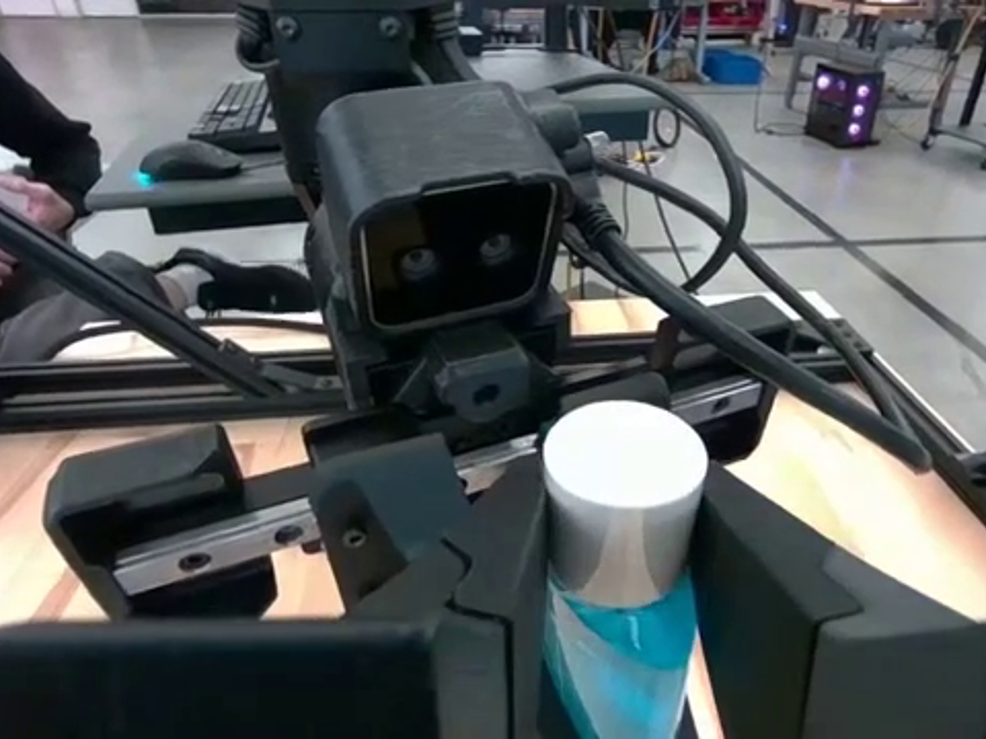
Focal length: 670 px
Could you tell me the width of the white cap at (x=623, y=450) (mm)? ~19 mm
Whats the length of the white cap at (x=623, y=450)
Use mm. ~29 mm
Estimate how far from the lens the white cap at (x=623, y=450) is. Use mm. ~93 mm
